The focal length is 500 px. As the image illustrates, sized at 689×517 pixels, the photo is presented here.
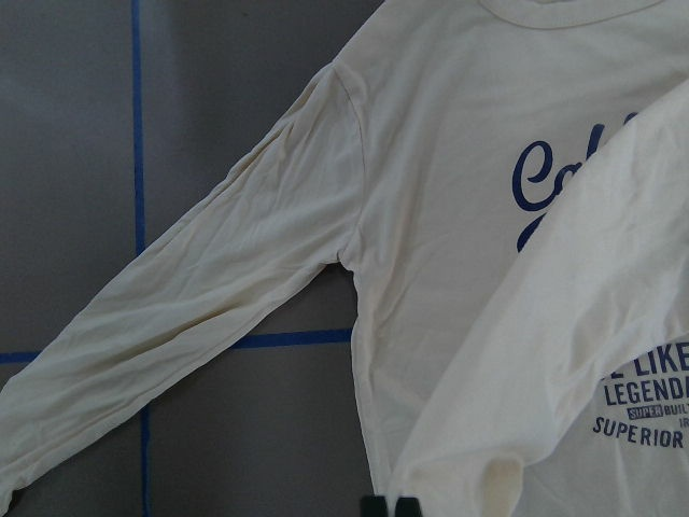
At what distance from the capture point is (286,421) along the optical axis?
1.269 ft

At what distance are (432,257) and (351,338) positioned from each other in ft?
0.277

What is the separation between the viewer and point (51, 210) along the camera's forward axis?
495 millimetres

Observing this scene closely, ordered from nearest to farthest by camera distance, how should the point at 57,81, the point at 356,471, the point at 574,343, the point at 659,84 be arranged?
the point at 574,343 < the point at 659,84 < the point at 356,471 < the point at 57,81

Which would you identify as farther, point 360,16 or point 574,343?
point 360,16

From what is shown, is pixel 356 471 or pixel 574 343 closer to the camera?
pixel 574 343

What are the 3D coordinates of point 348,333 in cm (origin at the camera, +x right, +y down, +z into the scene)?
(0.2, 5.8, 37.8)

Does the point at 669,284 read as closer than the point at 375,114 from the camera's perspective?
Yes

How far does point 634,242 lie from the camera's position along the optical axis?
0.909 feet

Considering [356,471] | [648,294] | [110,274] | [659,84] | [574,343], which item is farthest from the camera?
[110,274]

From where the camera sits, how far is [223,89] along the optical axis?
1.439ft

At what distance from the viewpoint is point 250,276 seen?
409 millimetres

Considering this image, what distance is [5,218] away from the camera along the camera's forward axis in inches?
20.30

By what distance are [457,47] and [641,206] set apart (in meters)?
0.179

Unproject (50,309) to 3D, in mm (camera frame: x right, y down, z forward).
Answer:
(-287, 51, 482)

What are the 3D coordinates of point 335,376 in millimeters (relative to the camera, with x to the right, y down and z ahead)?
(-8, 91, 377)

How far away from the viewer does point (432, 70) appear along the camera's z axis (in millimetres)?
376

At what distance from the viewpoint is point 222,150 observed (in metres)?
0.433

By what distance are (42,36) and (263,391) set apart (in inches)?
17.53

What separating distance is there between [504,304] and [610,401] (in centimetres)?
15.5

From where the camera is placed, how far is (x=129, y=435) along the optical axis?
0.436 meters

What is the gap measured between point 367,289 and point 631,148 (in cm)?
19.2

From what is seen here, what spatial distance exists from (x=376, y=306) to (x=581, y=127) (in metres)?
0.188
